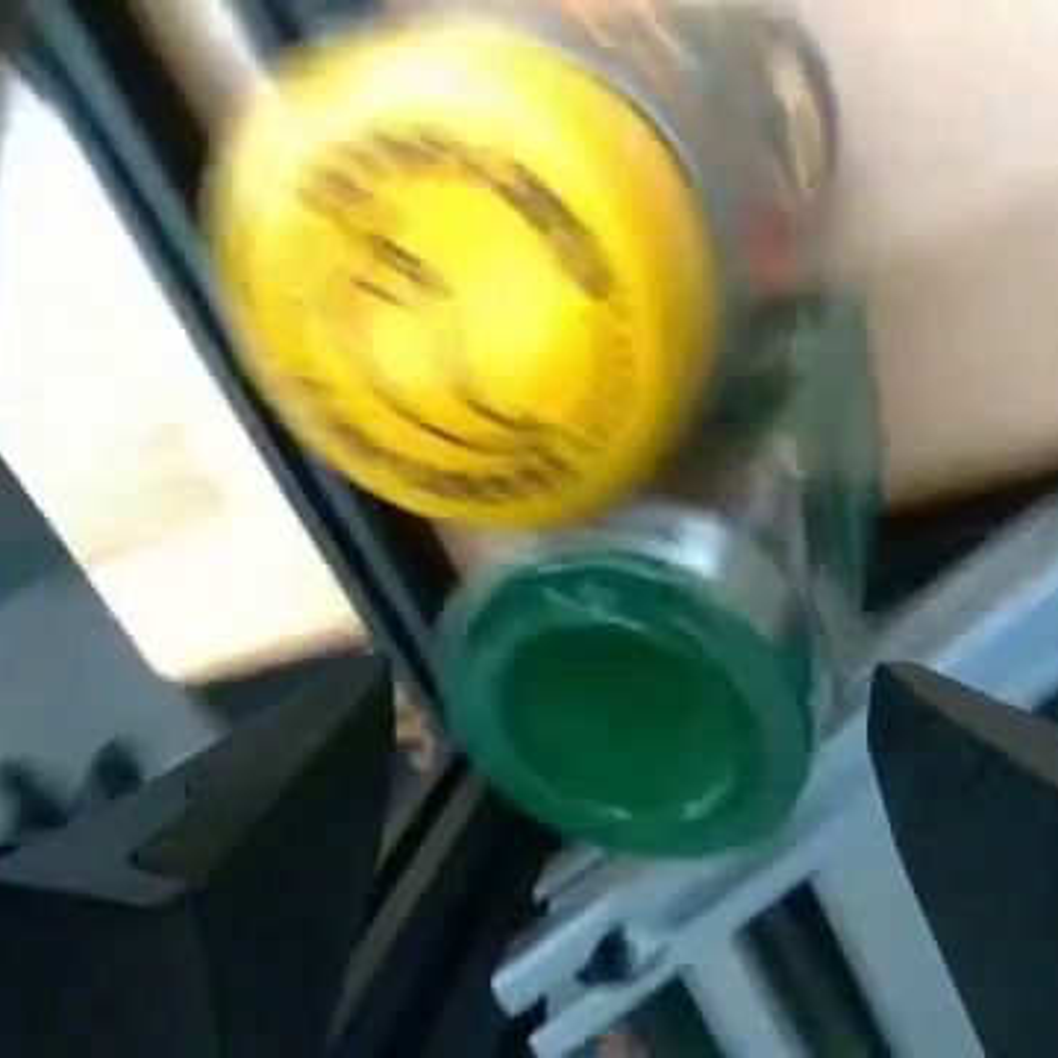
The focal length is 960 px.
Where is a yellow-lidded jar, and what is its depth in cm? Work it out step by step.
Location: (471, 265)
Endpoints: (245, 334), (704, 219)
Apparent size = sqrt((704 - 245)^2 + (334 - 219)^2) = 473 px
Actual size ≈ 4.8 cm
Distance = focal length * actual size / apparent size = 960 * 4.8 / 473 = 9.7 cm
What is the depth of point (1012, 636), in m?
0.169
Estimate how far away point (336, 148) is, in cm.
8.7
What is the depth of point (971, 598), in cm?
17.2
